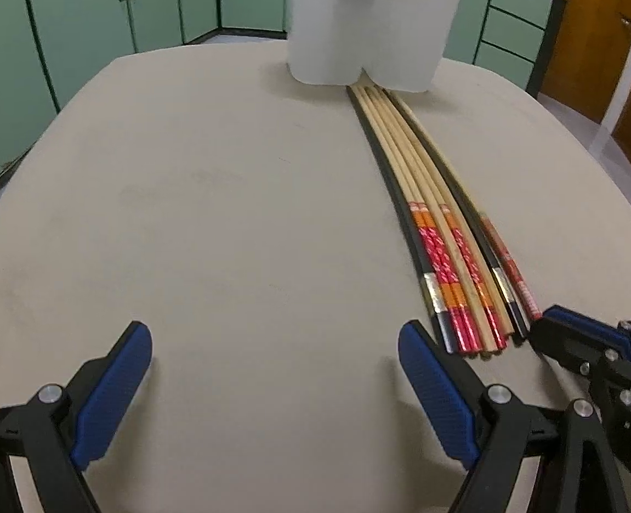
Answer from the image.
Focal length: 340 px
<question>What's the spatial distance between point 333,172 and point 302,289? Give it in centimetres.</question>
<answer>~8 centimetres</answer>
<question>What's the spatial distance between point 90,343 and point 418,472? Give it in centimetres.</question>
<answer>~14 centimetres</answer>
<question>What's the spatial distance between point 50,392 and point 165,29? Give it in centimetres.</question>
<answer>~192 centimetres</answer>
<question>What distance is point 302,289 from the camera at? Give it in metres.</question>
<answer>Its depth is about 0.15 metres.</answer>
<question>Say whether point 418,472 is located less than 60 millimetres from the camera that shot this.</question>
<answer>no</answer>
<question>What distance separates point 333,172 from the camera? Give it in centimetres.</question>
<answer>Looks like 20 centimetres.</answer>
